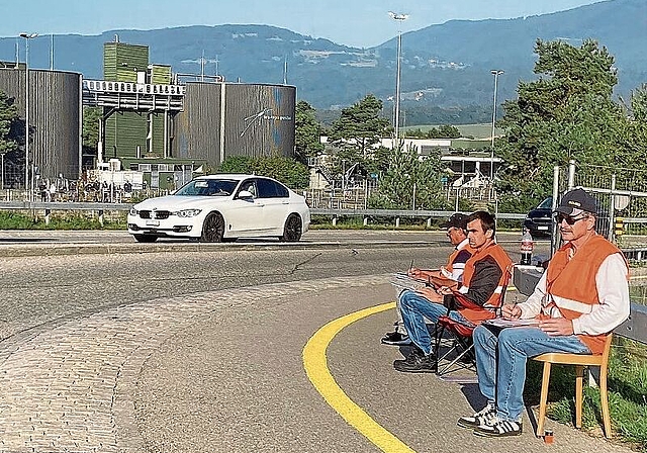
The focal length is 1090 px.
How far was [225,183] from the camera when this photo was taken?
2272cm

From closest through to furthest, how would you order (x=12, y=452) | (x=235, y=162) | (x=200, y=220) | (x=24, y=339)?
(x=12, y=452)
(x=24, y=339)
(x=200, y=220)
(x=235, y=162)

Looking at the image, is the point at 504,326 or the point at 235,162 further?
the point at 235,162

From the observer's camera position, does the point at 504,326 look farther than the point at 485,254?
No

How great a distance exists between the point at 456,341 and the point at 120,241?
16201 millimetres

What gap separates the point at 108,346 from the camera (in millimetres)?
9648

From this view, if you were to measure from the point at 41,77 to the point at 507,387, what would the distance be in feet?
234

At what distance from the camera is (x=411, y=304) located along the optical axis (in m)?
8.93

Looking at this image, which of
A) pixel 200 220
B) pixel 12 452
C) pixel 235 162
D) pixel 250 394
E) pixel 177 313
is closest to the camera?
pixel 12 452

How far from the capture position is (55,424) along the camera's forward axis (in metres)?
6.86

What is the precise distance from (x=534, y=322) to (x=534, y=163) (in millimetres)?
68459

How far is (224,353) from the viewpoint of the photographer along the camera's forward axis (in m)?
9.52

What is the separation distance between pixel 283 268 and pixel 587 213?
11008mm

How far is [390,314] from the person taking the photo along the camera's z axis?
1237 cm

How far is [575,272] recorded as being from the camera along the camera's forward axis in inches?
277

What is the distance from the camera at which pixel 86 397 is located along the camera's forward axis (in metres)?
7.60

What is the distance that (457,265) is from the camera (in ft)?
31.4

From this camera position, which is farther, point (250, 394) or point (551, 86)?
point (551, 86)

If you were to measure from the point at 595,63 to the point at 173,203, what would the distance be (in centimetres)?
6176

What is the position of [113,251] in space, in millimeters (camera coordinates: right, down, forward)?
(-3617, 427, 18734)

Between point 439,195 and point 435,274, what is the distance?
36.7 m

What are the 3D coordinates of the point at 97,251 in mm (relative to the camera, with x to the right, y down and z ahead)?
(-3866, 424, 18594)

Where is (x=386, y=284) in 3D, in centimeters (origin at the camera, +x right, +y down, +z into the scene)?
(92, 85, 1588)
